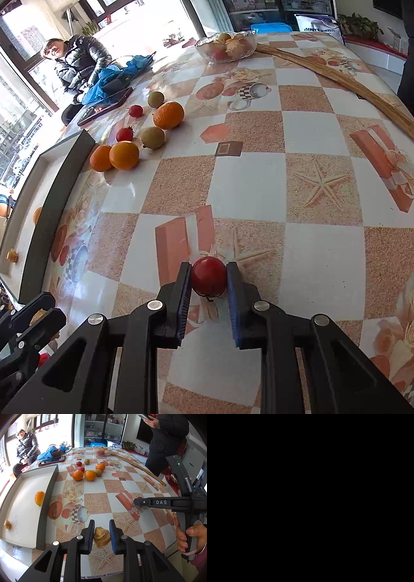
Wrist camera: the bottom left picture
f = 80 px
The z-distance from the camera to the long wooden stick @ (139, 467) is 37.8 centimetres.
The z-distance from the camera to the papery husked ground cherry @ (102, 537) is 9.2 centimetres.
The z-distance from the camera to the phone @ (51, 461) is 32.4 centimetres.
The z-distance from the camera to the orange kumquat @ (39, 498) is 14.9 centimetres.
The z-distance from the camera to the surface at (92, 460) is 36.4 centimetres.
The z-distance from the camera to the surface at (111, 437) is 146.2 centimetres.
